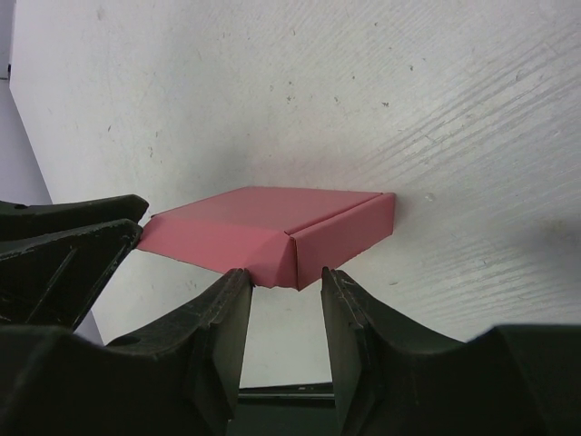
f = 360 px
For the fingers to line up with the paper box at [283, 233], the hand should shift 1 millimeter right.
